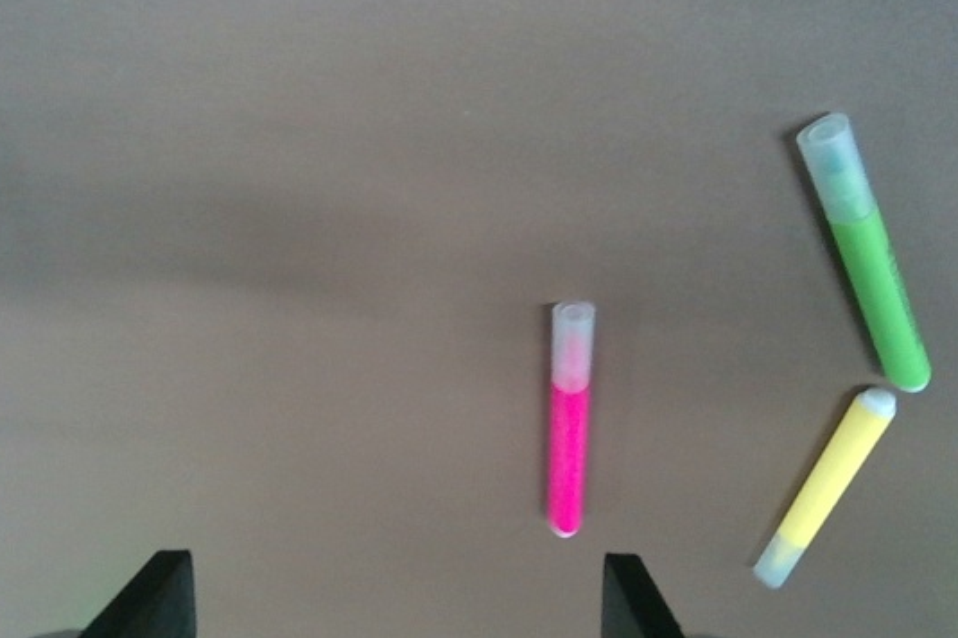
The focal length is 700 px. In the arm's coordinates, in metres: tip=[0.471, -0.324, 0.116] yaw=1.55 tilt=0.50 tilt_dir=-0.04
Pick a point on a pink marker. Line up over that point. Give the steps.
Pink marker: at (573, 318)
Going straight down, the gripper lands at: (414, 314)
Offset right in the image ≈ 0.061 m
Offset up in the image ≈ 0.000 m
Image right, in the arm's axes = (cos(yaw), sin(yaw)) = (cos(1.55), sin(1.55)) = (0.021, 1.000)
Image up, in the arm's axes = (-sin(yaw), cos(yaw)) = (-1.000, 0.021)
Move = offset right × image right + offset up × image up = 0.061 × (0.021, 1.000) + 0.000 × (-1.000, 0.021) = (0.001, 0.061) m
Target = tip + move = (0.471, -0.324) + (0.001, 0.061) = (0.472, -0.263) m
Distance to move = √(0.001² + 0.061²) = 0.061 m
Lined up before moving (within 0.02 m)? 0.061 ≥ 0.02, so no
